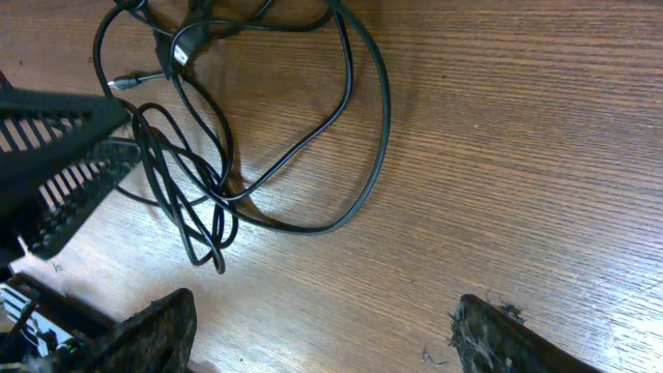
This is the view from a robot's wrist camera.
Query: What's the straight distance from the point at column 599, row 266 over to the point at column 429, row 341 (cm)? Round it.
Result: around 10 centimetres
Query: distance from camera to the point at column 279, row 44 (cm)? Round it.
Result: around 20 centimetres
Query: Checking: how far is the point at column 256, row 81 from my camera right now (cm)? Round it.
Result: around 21 centimetres
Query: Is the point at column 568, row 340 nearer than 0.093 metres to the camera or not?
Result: nope
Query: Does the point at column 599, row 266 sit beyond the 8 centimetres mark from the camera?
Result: yep
